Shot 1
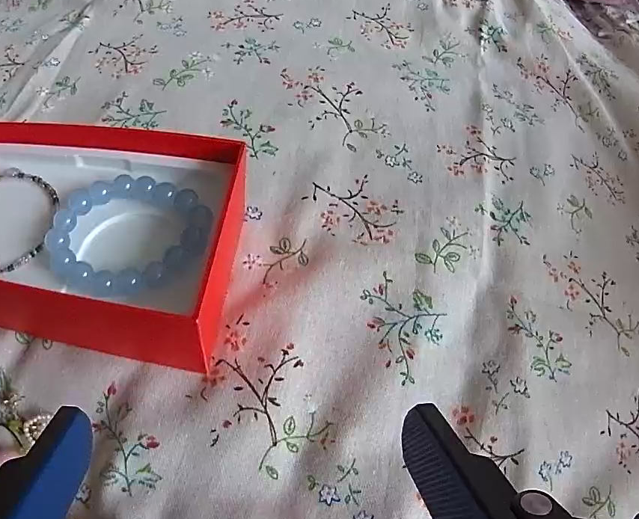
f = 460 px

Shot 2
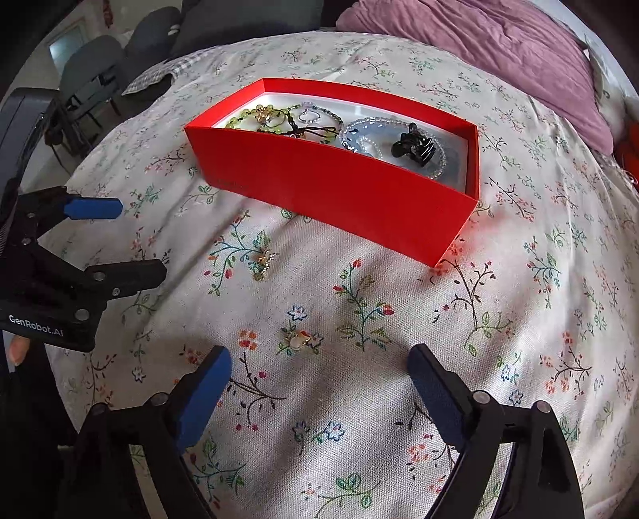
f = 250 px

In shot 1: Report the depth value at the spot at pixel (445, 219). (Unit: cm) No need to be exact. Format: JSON {"answer_cm": 27}
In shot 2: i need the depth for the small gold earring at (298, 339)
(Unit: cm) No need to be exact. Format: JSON {"answer_cm": 12}
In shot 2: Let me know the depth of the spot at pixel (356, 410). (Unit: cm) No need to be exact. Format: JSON {"answer_cm": 10}
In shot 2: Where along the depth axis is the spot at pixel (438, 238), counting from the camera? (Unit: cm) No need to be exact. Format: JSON {"answer_cm": 11}
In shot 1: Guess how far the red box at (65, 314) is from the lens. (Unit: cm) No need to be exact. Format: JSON {"answer_cm": 16}
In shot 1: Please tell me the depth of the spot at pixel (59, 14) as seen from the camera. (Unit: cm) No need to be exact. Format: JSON {"answer_cm": 34}
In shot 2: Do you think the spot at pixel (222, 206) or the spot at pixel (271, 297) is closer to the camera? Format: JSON {"answer": "spot at pixel (271, 297)"}
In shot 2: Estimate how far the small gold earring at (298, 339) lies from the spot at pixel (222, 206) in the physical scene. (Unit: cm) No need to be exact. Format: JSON {"answer_cm": 11}
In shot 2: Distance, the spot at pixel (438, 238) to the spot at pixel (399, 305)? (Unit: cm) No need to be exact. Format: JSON {"answer_cm": 4}
